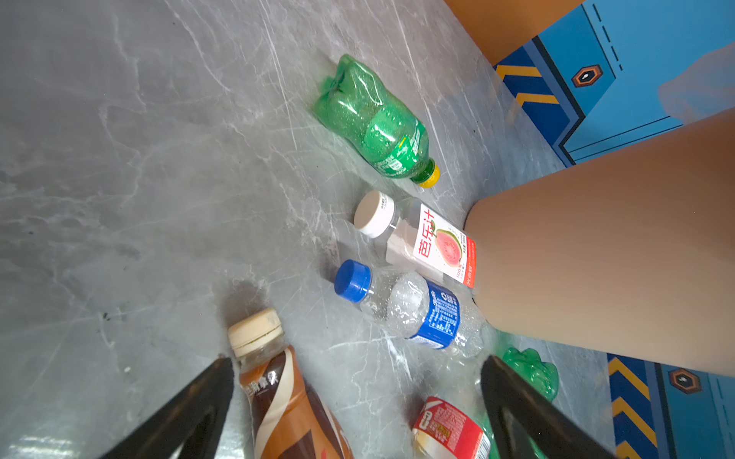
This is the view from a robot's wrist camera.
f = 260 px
### Would telling the robot to swing its gripper leftward in the camera frame send it away from it or toward it, with respect to the yellow cap seen at (253, 332)?
toward it

### Would `dist(the guava juice bottle seen at (425, 244)) < dist(the yellow cap seen at (253, 332))` evaluate to true, with dist measured from the camera?
no

